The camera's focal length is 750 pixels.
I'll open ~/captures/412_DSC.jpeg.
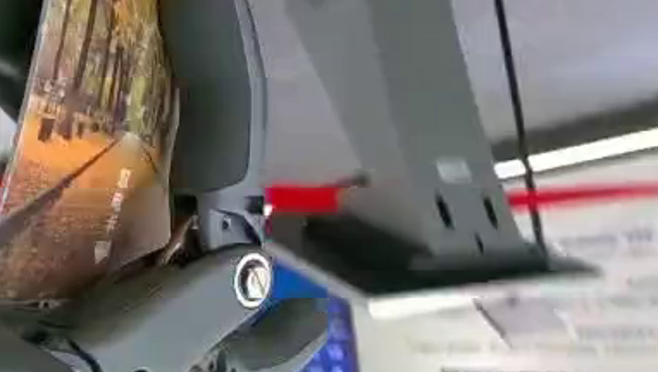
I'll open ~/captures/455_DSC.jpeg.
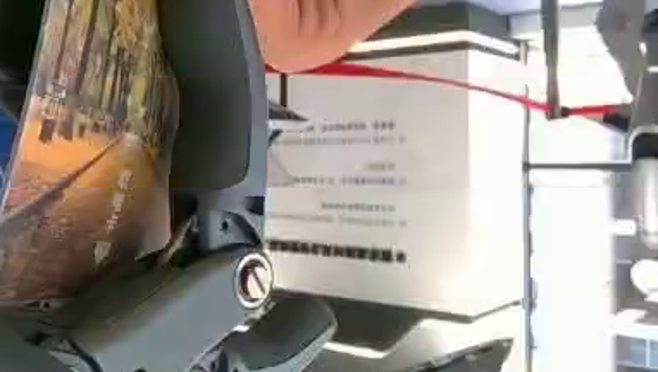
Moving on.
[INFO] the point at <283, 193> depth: 6.21m
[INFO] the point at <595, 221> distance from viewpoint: 6.22m
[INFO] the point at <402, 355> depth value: 5.80m
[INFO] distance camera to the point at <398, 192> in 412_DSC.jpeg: 1.13m
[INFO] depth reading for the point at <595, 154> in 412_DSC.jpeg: 5.64m
